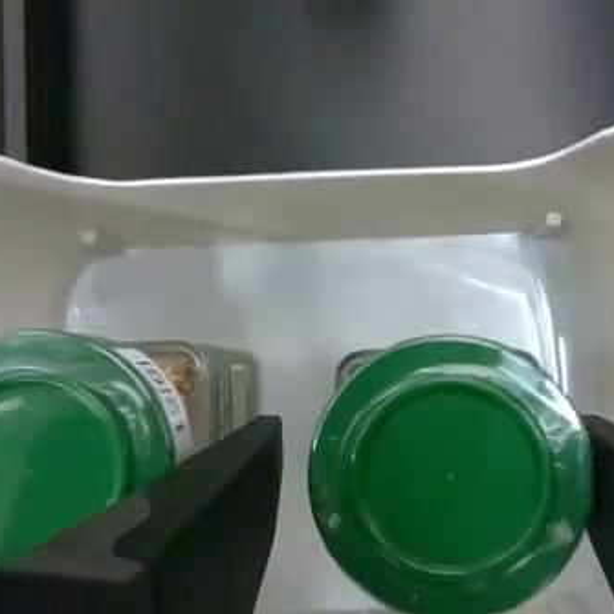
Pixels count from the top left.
Q1. If the photo were cut vertically halfway between the round green-lidded jar near x=449, y=455 and the green-lidded spice jar near x=59, y=415, would the green-lidded spice jar near x=59, y=415 be on the left or right piece?
A1. left

Q2. To reach the green-lidded spice jar near x=59, y=415 starting at the round green-lidded jar near x=449, y=455, which would be the wrong way to move in the image, left or right?
A2. right

